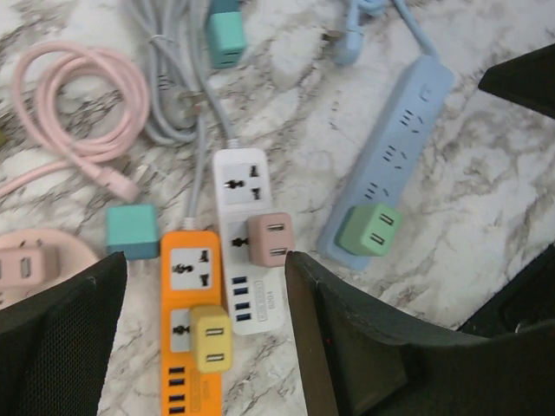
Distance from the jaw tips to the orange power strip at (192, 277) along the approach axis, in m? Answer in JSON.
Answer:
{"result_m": 0.075}
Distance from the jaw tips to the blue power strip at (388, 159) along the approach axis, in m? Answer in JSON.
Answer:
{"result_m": 0.184}
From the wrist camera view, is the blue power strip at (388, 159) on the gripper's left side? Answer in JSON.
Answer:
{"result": false}
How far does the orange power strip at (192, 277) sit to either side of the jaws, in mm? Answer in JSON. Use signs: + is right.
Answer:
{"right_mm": -19}
